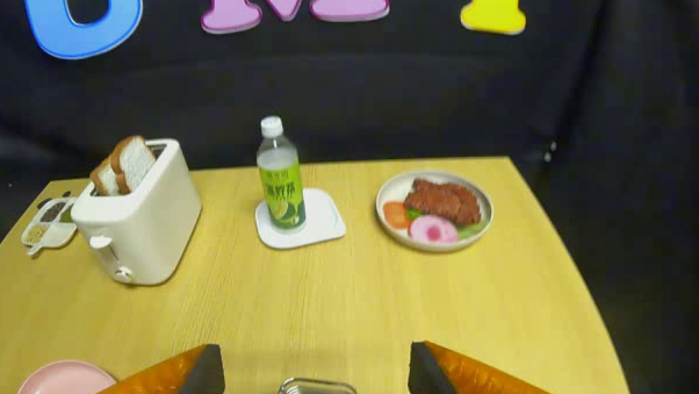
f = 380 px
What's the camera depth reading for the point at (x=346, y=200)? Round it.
The point at (x=346, y=200) lies at roughly 27 inches from the camera.
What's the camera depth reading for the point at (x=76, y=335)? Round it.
The point at (x=76, y=335) lies at roughly 17 inches from the camera.
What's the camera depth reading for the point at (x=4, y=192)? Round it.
The point at (x=4, y=192) lies at roughly 33 inches from the camera.
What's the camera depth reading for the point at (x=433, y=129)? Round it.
The point at (x=433, y=129) lies at roughly 34 inches from the camera.
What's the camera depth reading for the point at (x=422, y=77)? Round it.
The point at (x=422, y=77) lies at roughly 30 inches from the camera.
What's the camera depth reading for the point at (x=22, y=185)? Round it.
The point at (x=22, y=185) lies at roughly 33 inches from the camera.
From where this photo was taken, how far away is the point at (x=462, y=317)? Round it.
From the viewpoint of this photo, the point at (x=462, y=317) is 18 inches away.
